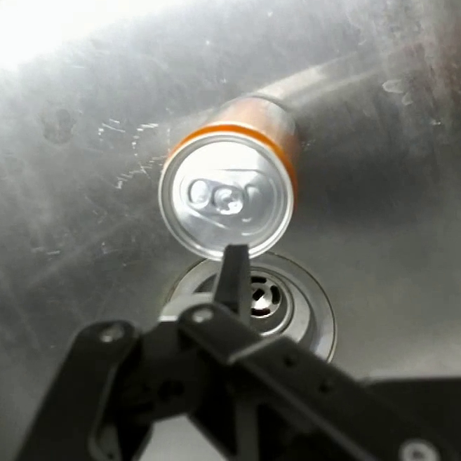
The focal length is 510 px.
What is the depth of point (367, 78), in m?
0.284
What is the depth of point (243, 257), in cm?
14.6
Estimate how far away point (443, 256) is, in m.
0.309
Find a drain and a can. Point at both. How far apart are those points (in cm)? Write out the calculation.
Drain: pixel (290, 305), depth: about 32.3 cm
Can: pixel (228, 184), depth: about 20.5 cm
Offset in the image plane: about 7.4 cm
Depth offset = 32.3 - 20.5 = 11.8 cm
Total distance = sqrt(offset in the image plane^2 + depth offset^2) = sqrt(7.4^2 + 11.8^2) = 13.9 cm
